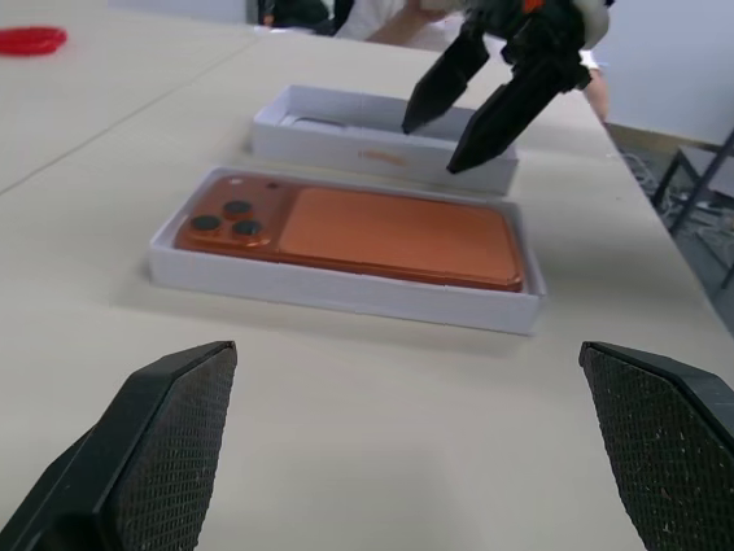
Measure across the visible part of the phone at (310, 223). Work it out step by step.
Real span ≈ 15.6 cm
Opposite edges: (194, 208), (519, 252)
Span in the image = √((519 - 194)² + (252 - 208)²) = 328 px
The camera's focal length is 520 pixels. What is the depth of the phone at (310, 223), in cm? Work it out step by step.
Depth = focal length × real span / span in the image = 520 × 15.6 / 328 = 24.7 cm
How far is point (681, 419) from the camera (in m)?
0.07
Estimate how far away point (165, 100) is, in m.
0.43
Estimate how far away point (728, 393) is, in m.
0.07
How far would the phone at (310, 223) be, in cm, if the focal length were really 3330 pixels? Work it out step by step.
Depth = focal length × real span / span in the image = 3330 × 15.6 / 328 = 158.4 cm
